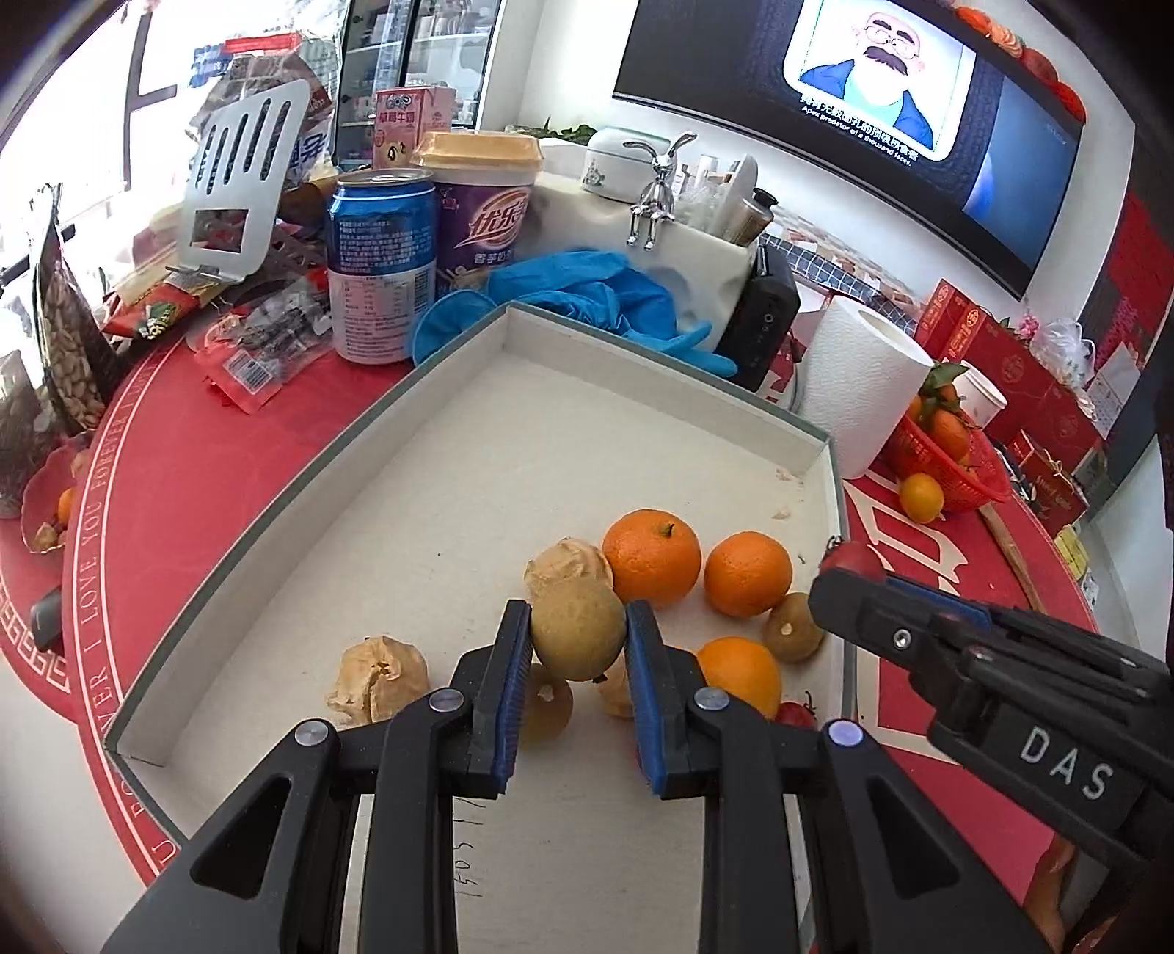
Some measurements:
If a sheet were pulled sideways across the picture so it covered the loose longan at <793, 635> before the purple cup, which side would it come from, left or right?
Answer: Right
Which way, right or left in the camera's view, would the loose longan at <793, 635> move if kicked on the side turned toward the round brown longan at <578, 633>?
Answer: Right
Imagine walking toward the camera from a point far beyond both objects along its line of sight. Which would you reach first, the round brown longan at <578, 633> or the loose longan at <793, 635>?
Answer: The loose longan
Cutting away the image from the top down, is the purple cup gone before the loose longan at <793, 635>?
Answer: Yes
